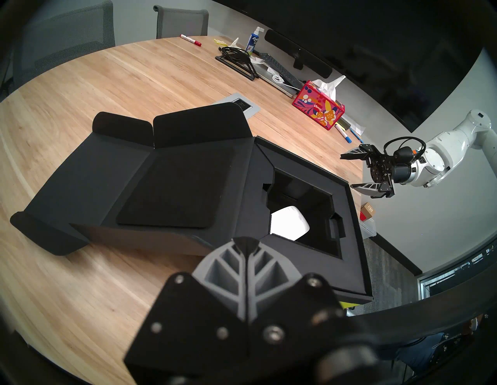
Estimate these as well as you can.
Q1. What distance is the box near (311, 102) from the camera at? (in cm) Round it. Spell it out.
A1. Eighty-six centimetres.

Q2. how long the box near (311, 102) is? (in cm) Round it. Spell it out.
A2. Twenty-two centimetres.

Q3. How much jaw opening does the box near (311, 102) require? (in cm) Round it. Spell it out.
A3. Twelve centimetres.

